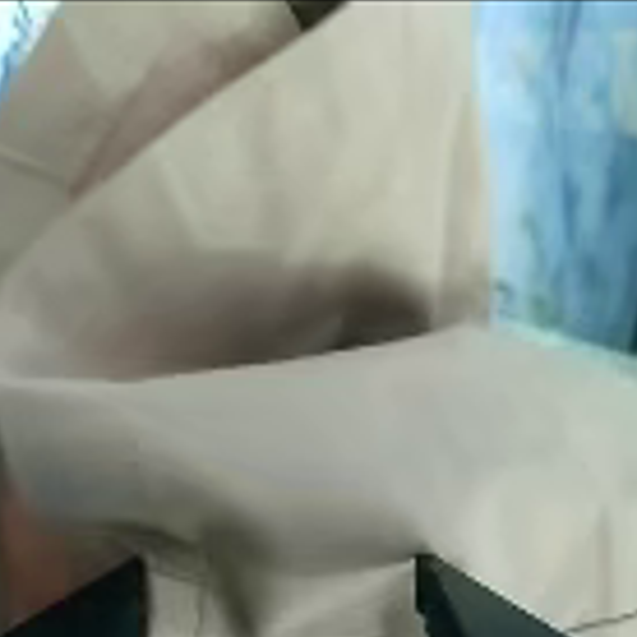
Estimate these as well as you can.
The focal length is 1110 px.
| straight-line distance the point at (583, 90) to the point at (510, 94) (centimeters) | 14.5 |
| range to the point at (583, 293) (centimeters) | 74.6 |
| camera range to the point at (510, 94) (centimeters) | 51.8 |
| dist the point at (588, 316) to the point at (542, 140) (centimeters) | 22.0 |
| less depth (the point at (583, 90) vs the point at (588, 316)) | point at (583, 90) |
